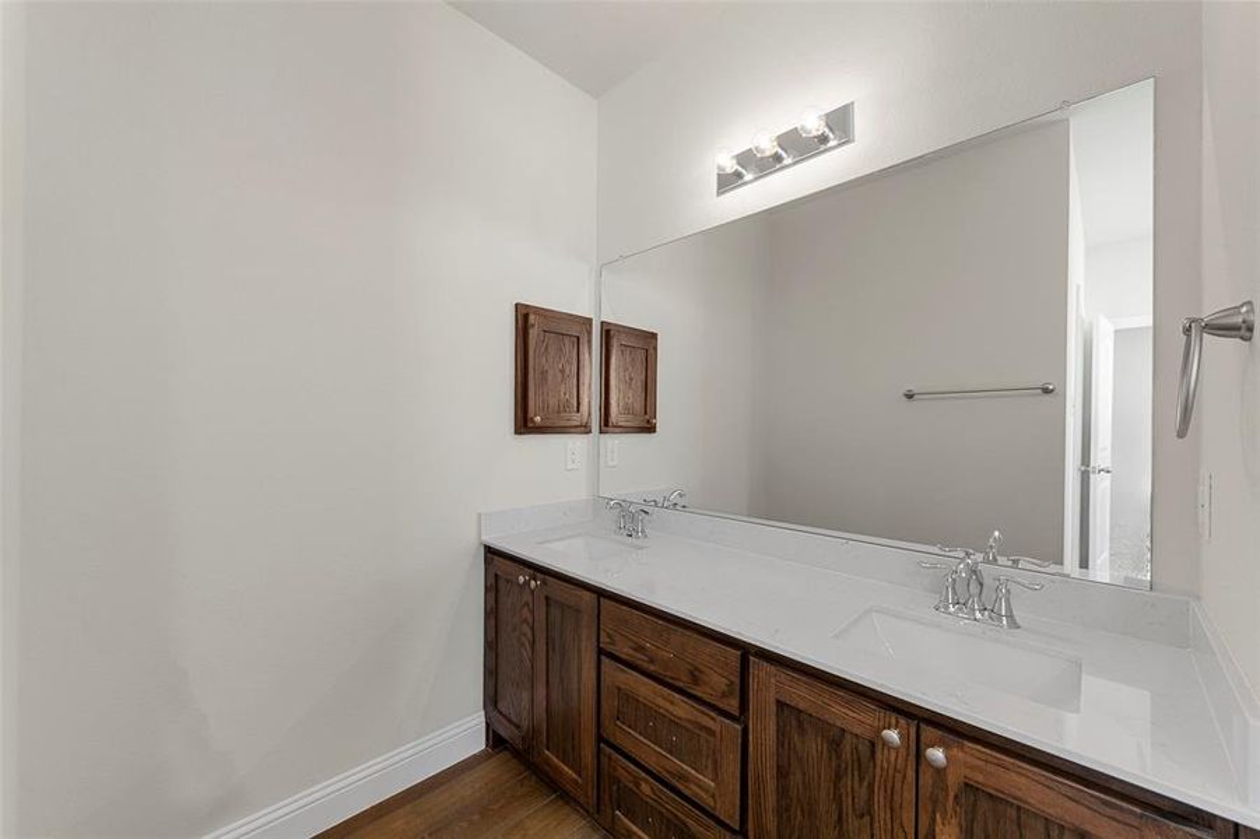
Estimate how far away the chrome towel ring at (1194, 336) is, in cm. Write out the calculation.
Edges: (1191, 316), (1183, 439)
True span ~ 18.2 cm
Apparent span = sqrt((1191 - 1183)**2 + (439 - 316)**2) = 123 px
Focal length ~ 510 px
Depth = focal length * true span / apparent span = 510 * 18.2 / 123 = 75.5 cm
